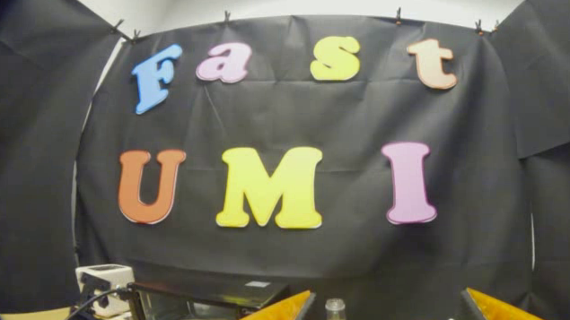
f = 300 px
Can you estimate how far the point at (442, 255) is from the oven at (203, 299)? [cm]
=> Straight line: 72.2 cm.
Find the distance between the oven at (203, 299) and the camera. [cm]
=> It's about 50.2 cm away.
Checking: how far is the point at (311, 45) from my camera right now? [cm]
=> The depth is 110.5 cm.
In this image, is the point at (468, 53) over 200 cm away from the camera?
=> No
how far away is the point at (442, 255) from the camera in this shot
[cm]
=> It's 76.6 cm away.
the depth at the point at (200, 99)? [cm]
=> 107.4 cm, roughly.
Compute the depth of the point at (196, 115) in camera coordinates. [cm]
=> Somewhere near 105.6 cm.
